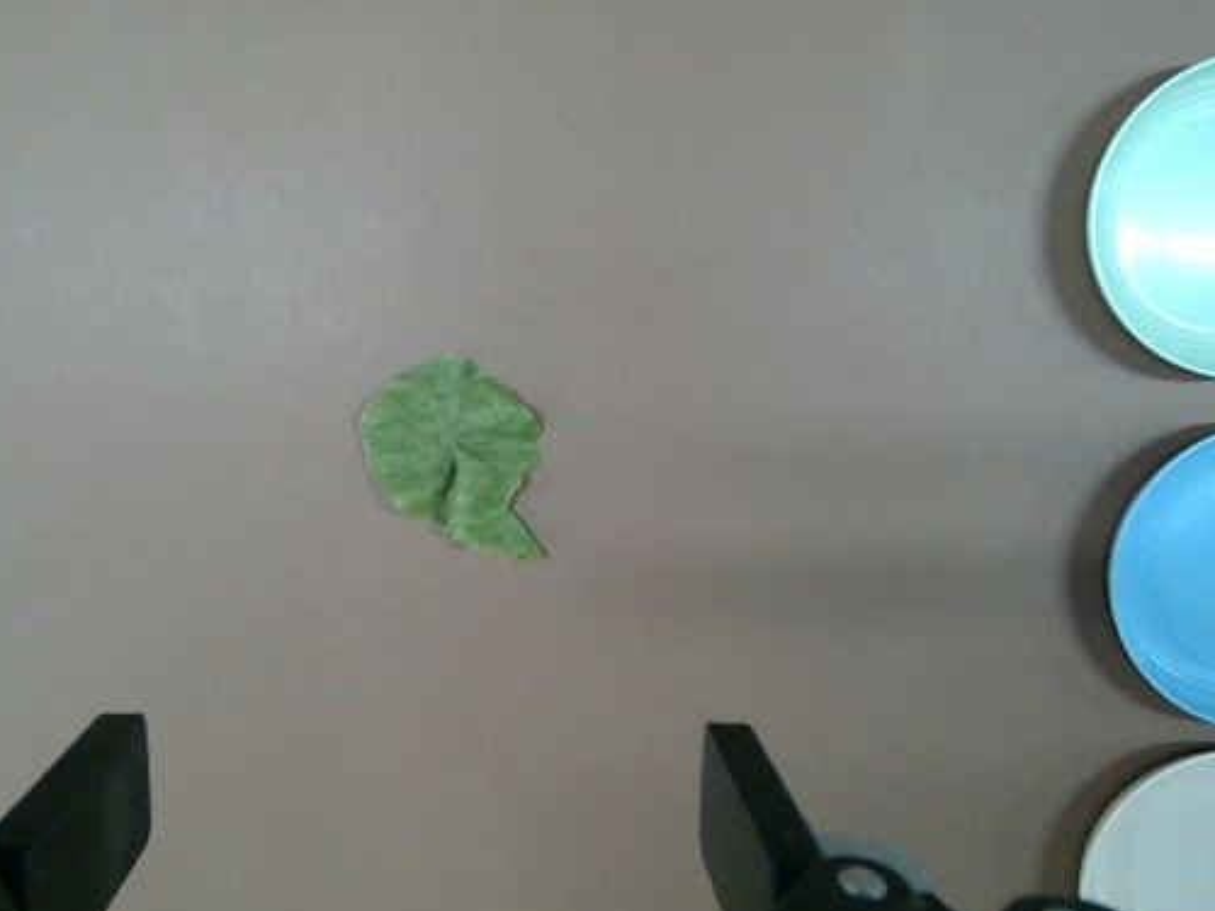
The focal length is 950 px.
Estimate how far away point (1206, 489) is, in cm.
59.3
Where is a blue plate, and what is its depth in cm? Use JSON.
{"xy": [1184, 555], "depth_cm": 59.6}
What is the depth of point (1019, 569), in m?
0.612
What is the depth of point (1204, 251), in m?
0.583
